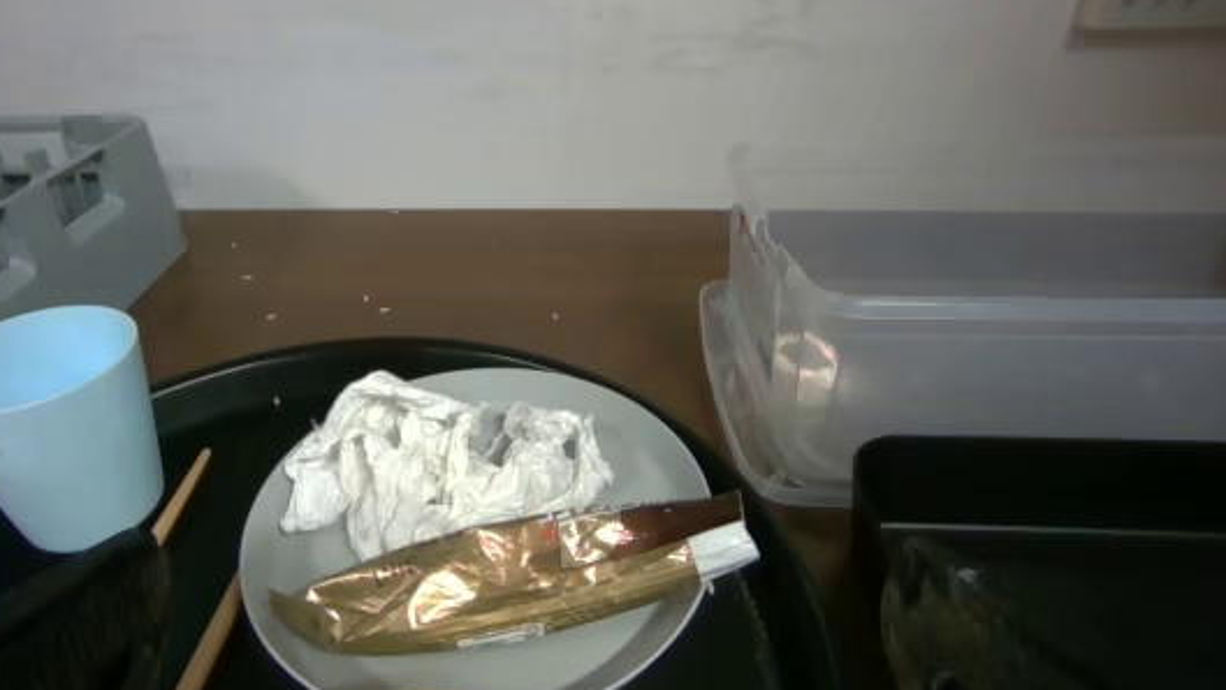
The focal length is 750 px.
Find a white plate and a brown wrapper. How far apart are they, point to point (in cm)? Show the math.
White plate: at (541, 677), depth ≈ 25.8 cm
Brown wrapper: at (511, 580), depth ≈ 26.1 cm
Difference in the image plane ≈ 3.4 cm
Depth difference = 26.1 − 25.8 = 0.3 cm
Total distance = √(difference in the image plane² + depth difference²) = √(3.4² + 0.3²) = 3.4 cm
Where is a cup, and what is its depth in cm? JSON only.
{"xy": [61, 413], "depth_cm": 27.4}
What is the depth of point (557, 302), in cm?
49.1
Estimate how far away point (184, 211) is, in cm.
64.9
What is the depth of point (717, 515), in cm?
26.9
